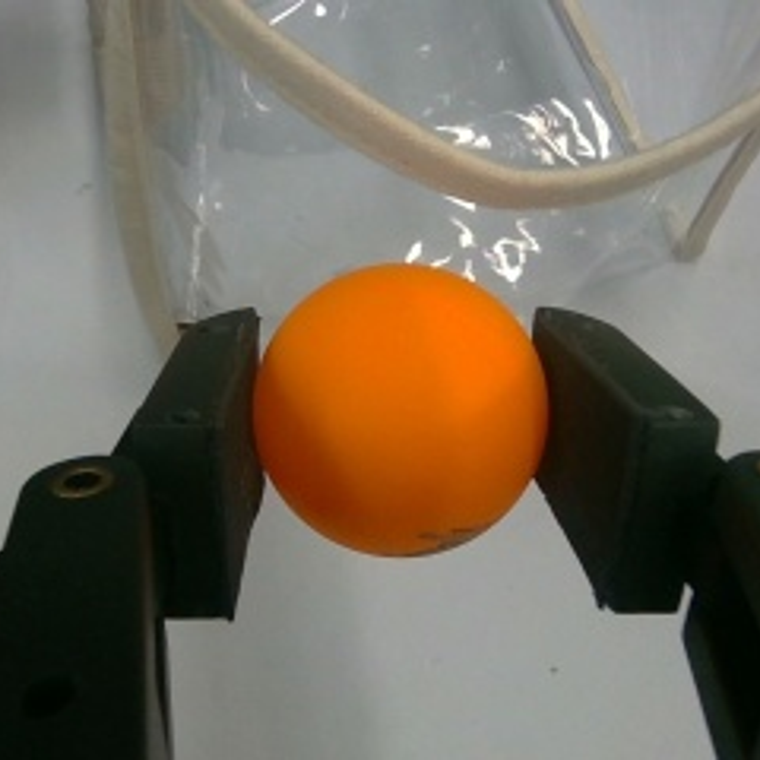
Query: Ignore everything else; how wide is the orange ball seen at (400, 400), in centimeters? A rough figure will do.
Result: roughly 4 cm
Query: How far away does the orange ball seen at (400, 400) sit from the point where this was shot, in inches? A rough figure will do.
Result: roughly 3 in
